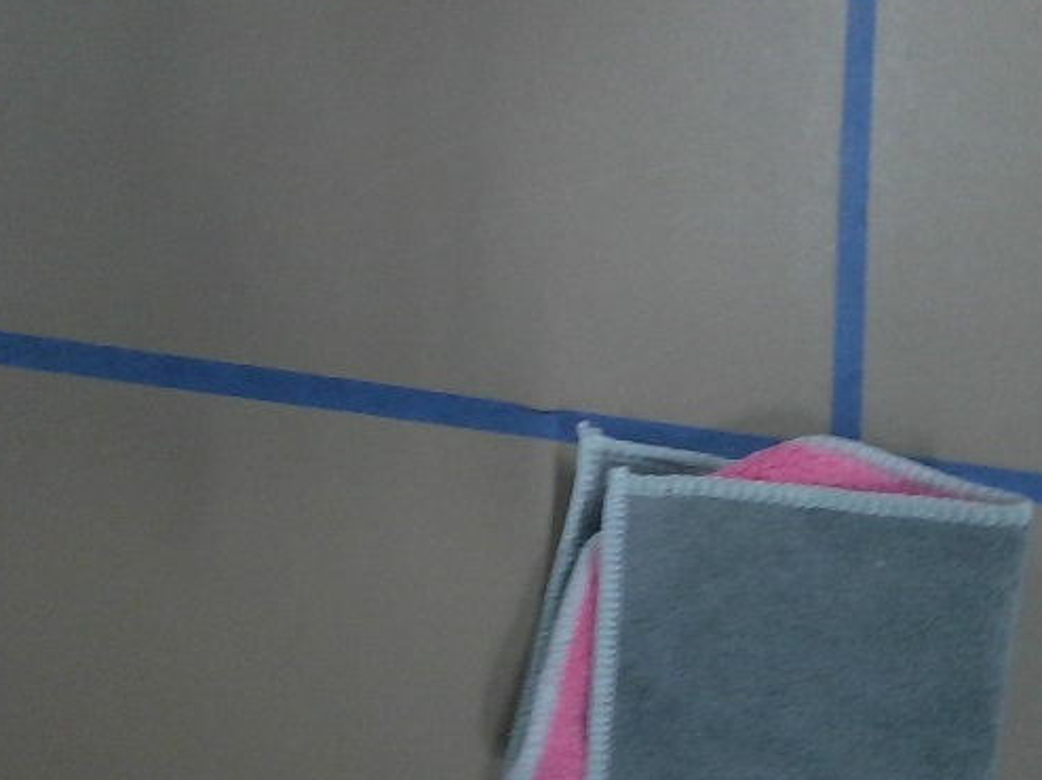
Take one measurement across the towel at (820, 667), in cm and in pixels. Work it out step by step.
Real size ≈ 13.8 cm
Opposite edges: (536, 641), (1002, 684)
Apparent size = √((1002 − 536)² + (684 − 641)²) = 468 px
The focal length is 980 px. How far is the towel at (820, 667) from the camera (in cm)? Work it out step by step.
Distance from the camera = focal length × real size / apparent size = 980 × 13.8 / 468 = 28.9 cm
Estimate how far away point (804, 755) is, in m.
0.28
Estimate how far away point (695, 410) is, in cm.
30.8
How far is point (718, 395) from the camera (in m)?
0.31
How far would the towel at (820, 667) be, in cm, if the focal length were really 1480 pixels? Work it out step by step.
Distance from the camera = focal length × real size / apparent size = 1480 × 13.8 / 468 = 43.6 cm
